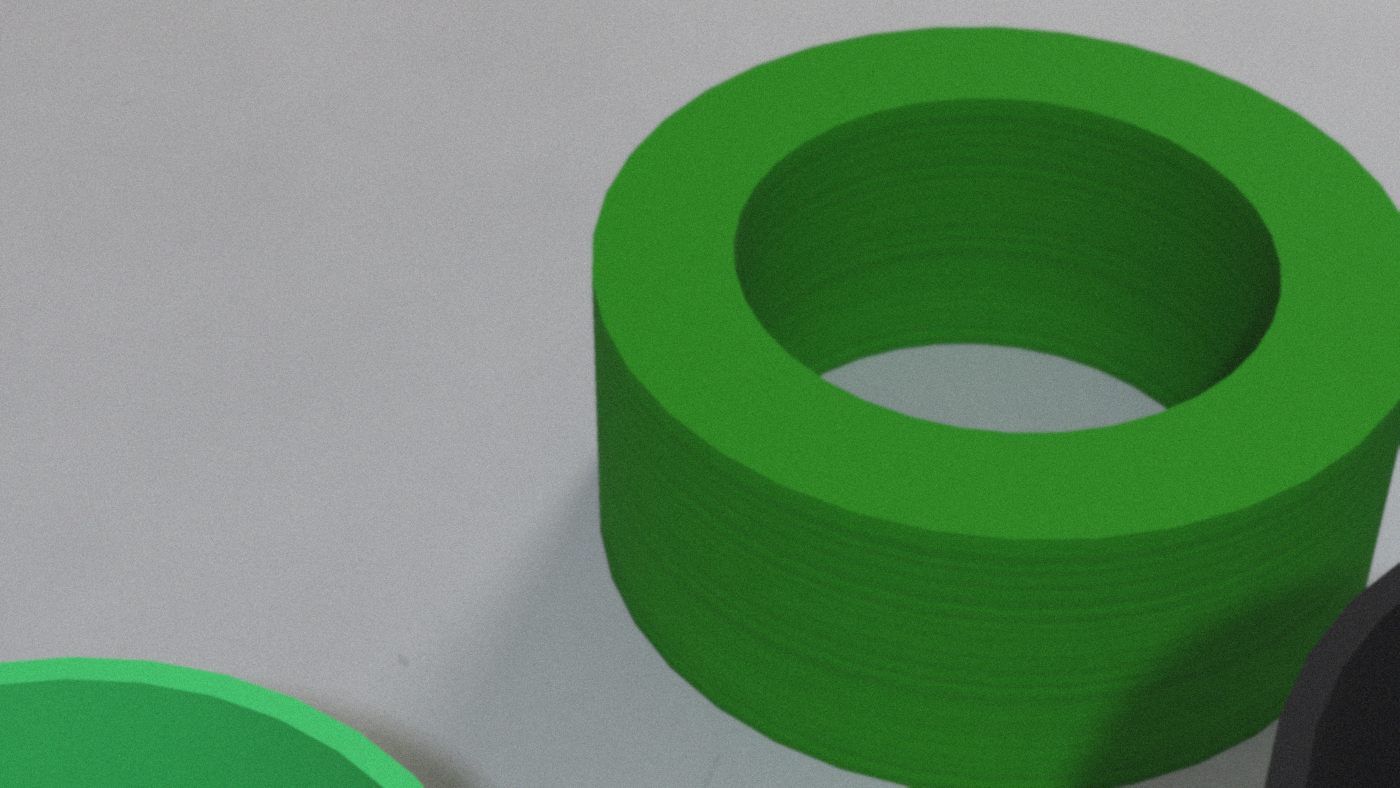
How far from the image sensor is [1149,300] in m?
0.406

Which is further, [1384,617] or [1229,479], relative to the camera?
[1229,479]

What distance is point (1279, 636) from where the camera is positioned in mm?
350

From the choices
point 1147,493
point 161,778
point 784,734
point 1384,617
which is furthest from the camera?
point 784,734

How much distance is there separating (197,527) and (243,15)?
0.465ft

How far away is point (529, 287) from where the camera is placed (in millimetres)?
438

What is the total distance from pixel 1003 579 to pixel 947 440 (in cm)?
2.0

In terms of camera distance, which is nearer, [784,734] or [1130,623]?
[1130,623]

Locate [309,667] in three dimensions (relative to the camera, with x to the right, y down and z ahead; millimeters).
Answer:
(-55, 39, 372)

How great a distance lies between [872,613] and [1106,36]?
193 millimetres

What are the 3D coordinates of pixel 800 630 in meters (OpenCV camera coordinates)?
(0.013, 0.031, 0.345)

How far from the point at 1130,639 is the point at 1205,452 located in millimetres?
26

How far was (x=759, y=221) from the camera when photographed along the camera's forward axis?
0.384 m

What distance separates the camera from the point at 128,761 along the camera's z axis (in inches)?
10.49

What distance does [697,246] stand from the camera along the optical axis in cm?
36.8

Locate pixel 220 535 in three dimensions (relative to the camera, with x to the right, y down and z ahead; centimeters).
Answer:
(-7.2, 2.1, 39.3)

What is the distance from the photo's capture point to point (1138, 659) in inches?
13.35

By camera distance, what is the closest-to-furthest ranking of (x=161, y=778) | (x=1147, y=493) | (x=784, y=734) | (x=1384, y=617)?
(x=1384, y=617), (x=161, y=778), (x=1147, y=493), (x=784, y=734)

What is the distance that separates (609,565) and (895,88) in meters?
0.084

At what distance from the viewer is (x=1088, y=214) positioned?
1.327 feet

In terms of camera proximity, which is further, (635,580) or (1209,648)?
(635,580)

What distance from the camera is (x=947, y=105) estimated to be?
396mm
